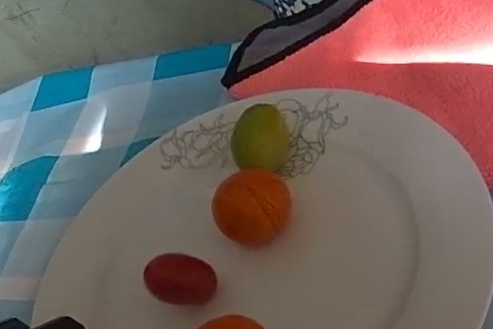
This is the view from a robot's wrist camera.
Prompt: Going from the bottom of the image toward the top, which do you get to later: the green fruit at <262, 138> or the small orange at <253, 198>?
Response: the green fruit

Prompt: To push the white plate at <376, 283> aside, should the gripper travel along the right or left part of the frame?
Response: right

